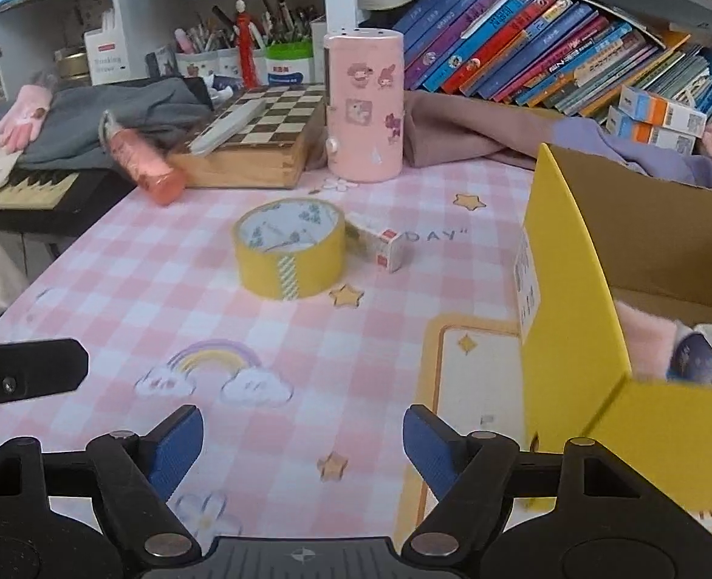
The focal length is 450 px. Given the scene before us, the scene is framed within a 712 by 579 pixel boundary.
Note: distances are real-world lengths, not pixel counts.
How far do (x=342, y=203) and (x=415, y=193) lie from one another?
0.263ft

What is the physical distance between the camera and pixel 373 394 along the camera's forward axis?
0.273 meters

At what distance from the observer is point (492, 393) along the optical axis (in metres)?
0.275

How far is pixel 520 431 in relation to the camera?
25.3cm

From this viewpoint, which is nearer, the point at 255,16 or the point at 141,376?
the point at 141,376

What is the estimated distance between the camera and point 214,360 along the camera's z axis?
0.951 feet

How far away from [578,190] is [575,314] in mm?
148

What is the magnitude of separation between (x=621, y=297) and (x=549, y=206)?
5.64 inches

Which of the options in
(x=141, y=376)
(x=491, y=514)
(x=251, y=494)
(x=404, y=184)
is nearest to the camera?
(x=491, y=514)

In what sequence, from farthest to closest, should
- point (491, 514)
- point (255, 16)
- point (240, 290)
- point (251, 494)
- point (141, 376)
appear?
point (255, 16)
point (240, 290)
point (141, 376)
point (251, 494)
point (491, 514)

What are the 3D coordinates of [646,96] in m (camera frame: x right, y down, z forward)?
(0.415, -0.269, 0.502)

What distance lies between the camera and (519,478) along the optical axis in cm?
8.2

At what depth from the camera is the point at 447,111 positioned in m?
0.537

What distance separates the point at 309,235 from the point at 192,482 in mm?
223

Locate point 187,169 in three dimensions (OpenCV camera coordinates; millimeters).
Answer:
(-180, -132, 460)

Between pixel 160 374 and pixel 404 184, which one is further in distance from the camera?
pixel 404 184

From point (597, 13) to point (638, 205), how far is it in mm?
409

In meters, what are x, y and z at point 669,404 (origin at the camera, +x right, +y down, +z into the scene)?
(0.121, 0.041, 0.140)

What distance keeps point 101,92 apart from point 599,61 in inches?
29.93

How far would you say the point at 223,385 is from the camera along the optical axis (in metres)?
0.274

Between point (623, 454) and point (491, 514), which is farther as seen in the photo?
point (623, 454)

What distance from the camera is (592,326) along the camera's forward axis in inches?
7.00

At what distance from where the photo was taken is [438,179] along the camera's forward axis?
49.8 cm
